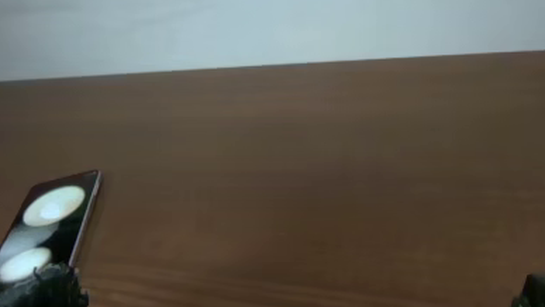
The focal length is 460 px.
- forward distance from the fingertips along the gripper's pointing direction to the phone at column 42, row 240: 237 mm
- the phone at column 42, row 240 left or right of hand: left
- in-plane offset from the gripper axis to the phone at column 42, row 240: 223 mm to the left and 180 mm down
